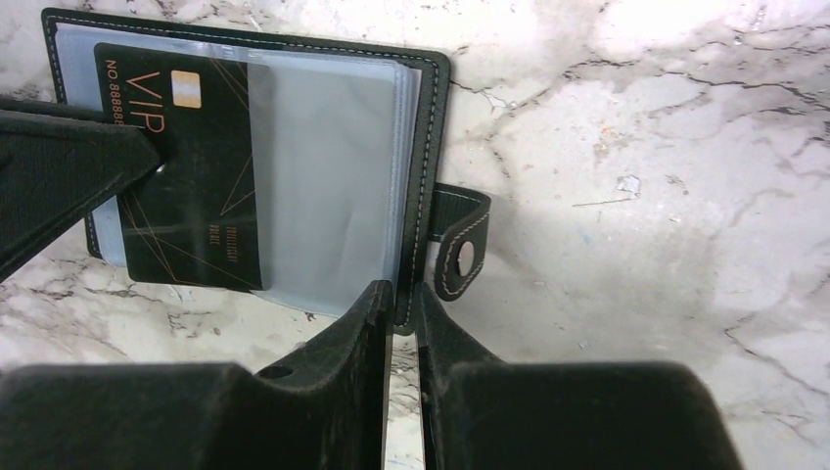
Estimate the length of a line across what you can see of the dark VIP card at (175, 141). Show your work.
Physical span ≈ 8.6 cm
Opposite edges: (170, 53), (185, 284)
Span in pixels = sqrt((185 - 170)^2 + (284 - 53)^2) = 231 px
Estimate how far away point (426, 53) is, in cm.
13.1
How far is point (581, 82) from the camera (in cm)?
12.5
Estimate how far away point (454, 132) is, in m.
0.14
